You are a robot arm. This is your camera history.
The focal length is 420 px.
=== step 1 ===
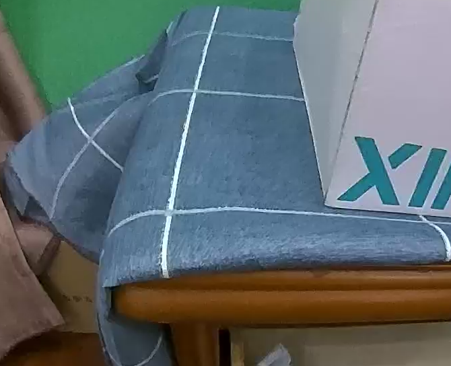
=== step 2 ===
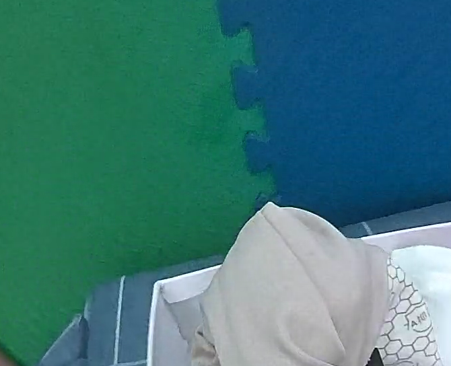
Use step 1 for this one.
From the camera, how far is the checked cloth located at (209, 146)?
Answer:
about 23.5 cm
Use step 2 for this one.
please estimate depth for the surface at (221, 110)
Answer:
about 39.4 cm
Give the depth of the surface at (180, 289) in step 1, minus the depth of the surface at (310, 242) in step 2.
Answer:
6.9 cm
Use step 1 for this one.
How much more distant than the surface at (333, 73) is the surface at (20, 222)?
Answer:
about 32.1 cm
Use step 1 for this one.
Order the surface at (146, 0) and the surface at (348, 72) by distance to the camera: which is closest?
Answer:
the surface at (348, 72)
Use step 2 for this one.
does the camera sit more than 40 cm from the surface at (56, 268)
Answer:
yes
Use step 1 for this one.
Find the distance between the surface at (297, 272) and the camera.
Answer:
about 17.3 cm
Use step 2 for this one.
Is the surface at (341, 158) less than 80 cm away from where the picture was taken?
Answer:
yes
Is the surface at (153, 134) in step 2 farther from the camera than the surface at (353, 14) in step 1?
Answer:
yes
